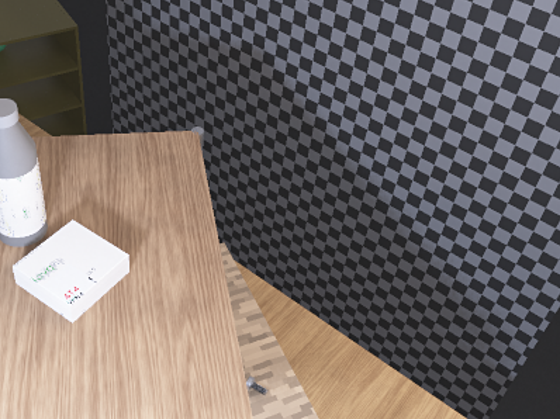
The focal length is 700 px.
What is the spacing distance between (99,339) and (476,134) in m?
0.729

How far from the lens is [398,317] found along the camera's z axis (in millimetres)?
1501

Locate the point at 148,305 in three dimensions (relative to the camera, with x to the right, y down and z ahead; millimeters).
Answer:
(-132, 96, 699)

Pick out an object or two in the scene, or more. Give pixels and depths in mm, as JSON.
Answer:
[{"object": "bottle", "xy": [11, 176], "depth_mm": 661}, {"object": "box", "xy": [72, 270], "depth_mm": 683}]

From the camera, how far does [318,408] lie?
1.002 meters

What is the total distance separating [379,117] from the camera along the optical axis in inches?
49.06

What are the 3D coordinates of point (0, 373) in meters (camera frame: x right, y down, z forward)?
(-0.252, 0.148, 0.627)

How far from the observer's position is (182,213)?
79.5 centimetres

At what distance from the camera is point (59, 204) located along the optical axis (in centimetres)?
78.1

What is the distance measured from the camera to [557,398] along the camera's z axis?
207.5 cm

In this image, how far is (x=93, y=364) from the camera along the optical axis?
64.5 cm

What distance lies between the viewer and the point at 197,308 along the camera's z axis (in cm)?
70.4

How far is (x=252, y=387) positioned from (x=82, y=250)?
15.66 inches
